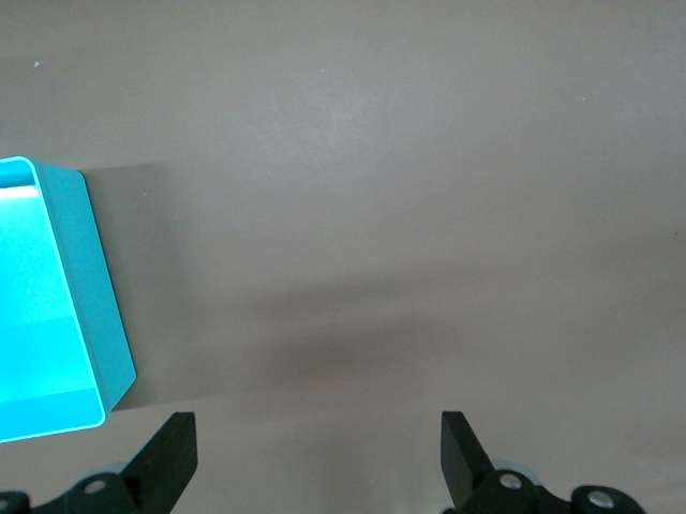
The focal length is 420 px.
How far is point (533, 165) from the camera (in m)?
0.549
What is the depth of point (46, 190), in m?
0.450
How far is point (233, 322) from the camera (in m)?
0.581
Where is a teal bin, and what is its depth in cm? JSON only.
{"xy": [68, 369], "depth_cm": 58.8}
